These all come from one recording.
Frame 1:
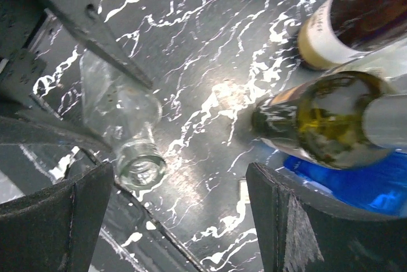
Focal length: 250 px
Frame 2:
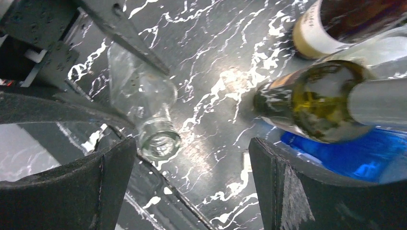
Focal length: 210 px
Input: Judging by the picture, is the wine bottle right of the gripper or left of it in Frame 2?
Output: right
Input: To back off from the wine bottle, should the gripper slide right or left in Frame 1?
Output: left
